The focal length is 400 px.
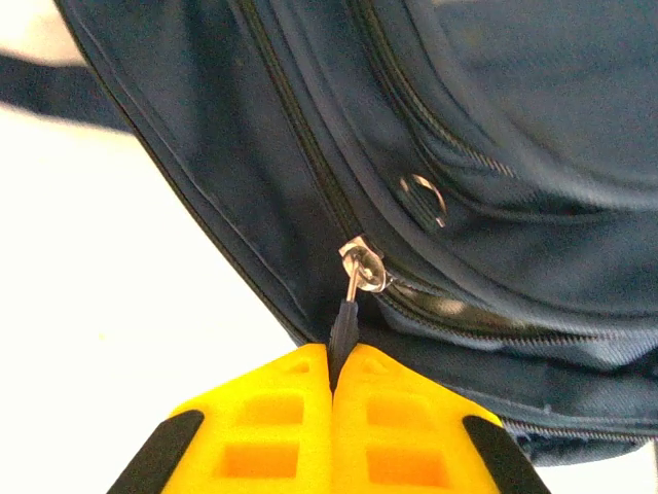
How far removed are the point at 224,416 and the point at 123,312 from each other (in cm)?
11.6

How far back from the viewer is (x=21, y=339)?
147 mm

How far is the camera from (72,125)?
6.05 inches

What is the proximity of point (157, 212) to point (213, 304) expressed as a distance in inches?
1.75

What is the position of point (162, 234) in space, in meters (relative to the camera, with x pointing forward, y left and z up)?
(0.165, 0.068, 0.005)

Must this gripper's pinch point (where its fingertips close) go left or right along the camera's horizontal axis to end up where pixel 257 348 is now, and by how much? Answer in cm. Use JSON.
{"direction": "left", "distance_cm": 3.2}

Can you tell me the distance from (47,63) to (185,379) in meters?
0.13

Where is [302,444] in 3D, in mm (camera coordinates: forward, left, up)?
(56, 3, -28)

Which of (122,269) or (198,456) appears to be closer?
(198,456)

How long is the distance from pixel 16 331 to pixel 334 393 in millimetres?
139

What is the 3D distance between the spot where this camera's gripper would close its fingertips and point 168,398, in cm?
10.2

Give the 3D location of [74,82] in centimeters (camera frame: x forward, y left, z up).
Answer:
(15.3, 9.7, 6.2)

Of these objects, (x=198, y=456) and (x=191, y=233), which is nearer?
(x=198, y=456)

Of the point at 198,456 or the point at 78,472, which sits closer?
the point at 198,456

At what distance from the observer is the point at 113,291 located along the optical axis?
0.520 ft

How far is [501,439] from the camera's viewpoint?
5.8cm

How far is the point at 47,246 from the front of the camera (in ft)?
0.49

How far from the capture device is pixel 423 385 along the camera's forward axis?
73 millimetres

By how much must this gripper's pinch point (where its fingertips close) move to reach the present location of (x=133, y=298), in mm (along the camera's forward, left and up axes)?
(66, 79, 8)

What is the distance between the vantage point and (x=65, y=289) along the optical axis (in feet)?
0.50

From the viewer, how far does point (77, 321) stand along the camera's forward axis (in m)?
0.15

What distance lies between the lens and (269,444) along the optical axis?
0.190 feet

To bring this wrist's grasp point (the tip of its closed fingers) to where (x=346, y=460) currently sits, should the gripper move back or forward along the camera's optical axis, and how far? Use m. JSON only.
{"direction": "back", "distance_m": 0.042}

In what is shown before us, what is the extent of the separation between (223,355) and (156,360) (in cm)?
2.7

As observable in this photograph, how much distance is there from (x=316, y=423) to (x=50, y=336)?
0.448 ft
